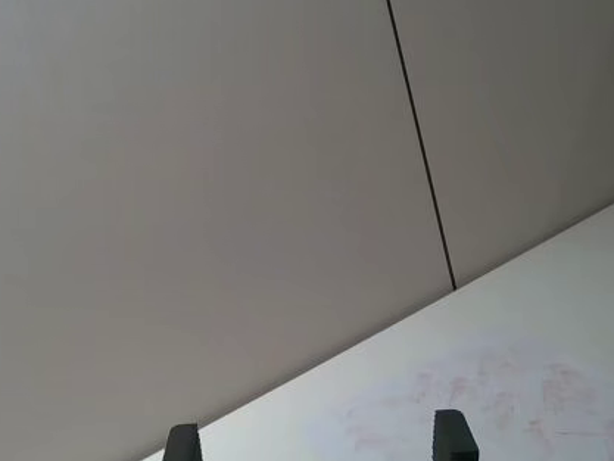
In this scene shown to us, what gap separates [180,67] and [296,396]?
30.2cm

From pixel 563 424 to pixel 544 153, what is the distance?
0.383m

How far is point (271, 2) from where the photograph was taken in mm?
509

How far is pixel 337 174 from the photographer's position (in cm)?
56.1

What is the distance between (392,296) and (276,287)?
0.448 ft

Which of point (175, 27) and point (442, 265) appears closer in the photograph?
point (175, 27)

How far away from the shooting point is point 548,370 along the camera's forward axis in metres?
0.462

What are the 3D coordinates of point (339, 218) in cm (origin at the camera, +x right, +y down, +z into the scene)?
(3.1, -1.1, 56.8)

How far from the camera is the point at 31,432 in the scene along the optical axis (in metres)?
0.452

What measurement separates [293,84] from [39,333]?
0.994 ft

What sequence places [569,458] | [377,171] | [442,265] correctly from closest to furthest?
[569,458], [377,171], [442,265]

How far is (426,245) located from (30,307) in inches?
15.44

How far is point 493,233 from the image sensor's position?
670 mm

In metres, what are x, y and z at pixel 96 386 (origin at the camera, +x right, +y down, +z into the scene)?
(-0.177, 0.131, 0.473)

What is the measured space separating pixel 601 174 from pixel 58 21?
648 millimetres

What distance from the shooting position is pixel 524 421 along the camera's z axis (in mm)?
411

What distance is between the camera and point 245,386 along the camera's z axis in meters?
0.539

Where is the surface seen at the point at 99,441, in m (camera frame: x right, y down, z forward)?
(-0.178, 0.180, 0.480)

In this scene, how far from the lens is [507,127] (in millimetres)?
660

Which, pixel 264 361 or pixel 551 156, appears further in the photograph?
pixel 551 156

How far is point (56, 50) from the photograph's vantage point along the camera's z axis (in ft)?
1.414

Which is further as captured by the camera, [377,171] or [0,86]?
[377,171]

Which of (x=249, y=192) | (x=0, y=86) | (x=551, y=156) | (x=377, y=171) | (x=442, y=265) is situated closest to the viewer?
(x=0, y=86)
